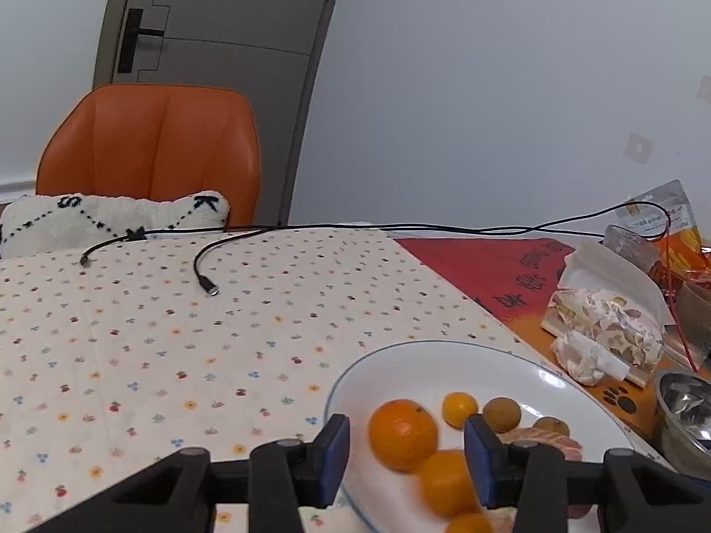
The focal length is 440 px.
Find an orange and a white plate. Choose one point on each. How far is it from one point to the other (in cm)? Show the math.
Orange: at (401, 427), depth: about 24.0 cm
White plate: at (421, 372), depth: about 31.2 cm
Difference across the image: about 2.6 cm
Depth difference = 31.2 - 24.0 = 7.2 cm
Distance = sqrt(difference across the image^2 + depth difference^2) = sqrt(2.6^2 + 7.2^2) = 7.7 cm
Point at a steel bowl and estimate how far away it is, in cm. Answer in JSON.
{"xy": [697, 412], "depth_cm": 36.2}
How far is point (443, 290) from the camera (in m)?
0.50
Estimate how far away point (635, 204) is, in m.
0.72
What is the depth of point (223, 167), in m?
0.74
